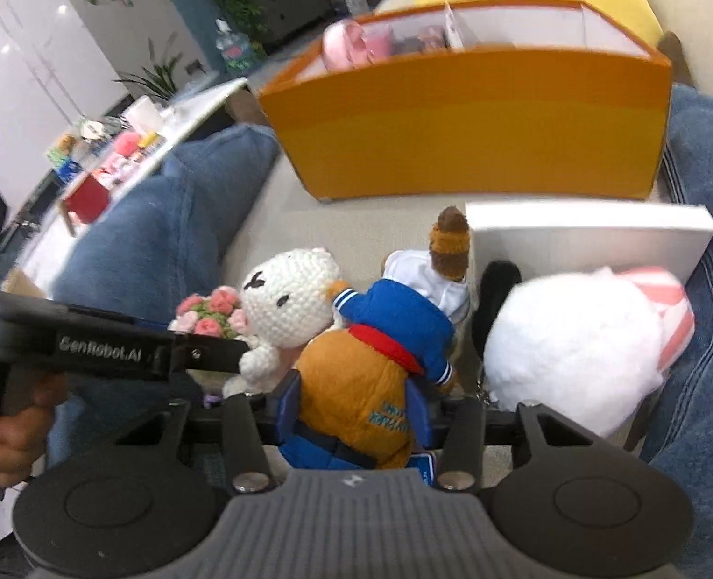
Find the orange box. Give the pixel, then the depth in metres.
(472, 137), 0.22 meters
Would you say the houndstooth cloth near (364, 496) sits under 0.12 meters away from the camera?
houndstooth cloth not found
